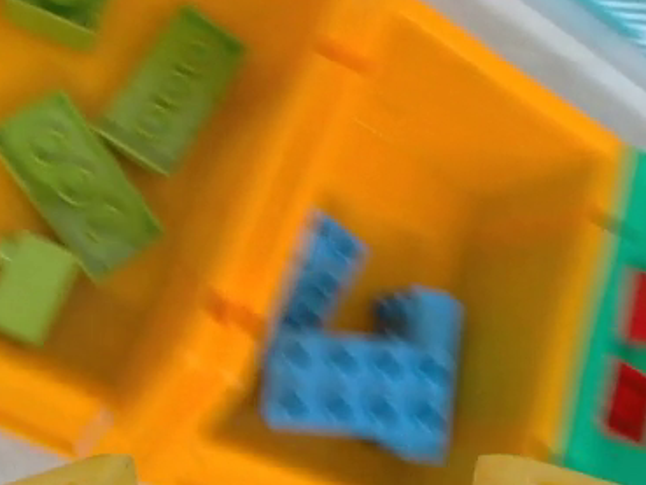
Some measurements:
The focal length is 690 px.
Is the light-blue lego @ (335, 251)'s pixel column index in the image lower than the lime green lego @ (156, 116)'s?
No.

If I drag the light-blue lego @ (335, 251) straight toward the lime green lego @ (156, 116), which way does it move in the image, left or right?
Left.

